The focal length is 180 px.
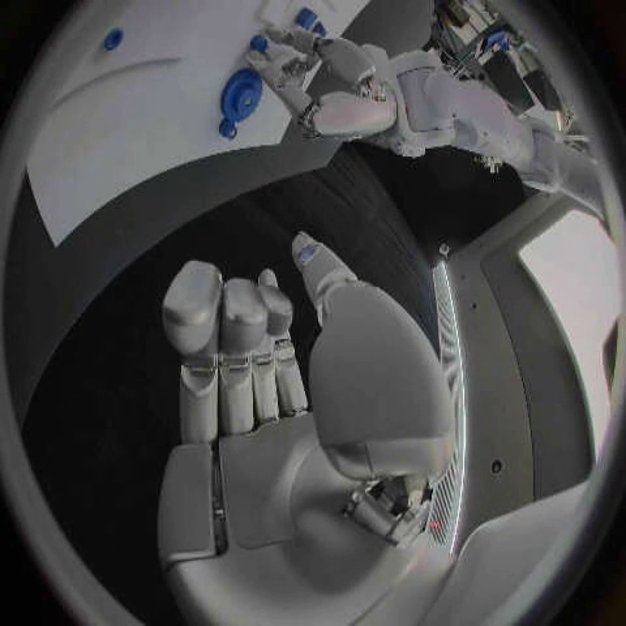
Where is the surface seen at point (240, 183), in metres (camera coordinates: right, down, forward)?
(-0.142, -0.217, 0.315)

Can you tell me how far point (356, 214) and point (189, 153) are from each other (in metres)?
1.44

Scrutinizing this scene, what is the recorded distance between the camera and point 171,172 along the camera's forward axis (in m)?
0.16

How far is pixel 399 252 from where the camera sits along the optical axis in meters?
1.68

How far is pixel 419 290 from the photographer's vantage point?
169.9 cm

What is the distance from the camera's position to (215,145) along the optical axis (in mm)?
186

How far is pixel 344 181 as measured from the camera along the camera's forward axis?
4.812 feet

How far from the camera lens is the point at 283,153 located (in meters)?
0.36

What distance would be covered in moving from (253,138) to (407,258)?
1945 mm

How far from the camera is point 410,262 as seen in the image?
1767mm

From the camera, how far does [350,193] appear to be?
1444mm

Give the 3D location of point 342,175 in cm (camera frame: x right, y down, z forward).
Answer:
(33.5, -106.2, 148.5)

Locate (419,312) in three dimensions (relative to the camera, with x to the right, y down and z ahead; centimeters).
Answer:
(110.4, 0.5, 152.8)

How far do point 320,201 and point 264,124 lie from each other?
0.99 meters

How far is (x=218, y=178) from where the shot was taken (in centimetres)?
24.9

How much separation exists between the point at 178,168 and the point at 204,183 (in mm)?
65

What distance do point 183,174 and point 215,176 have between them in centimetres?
7.2
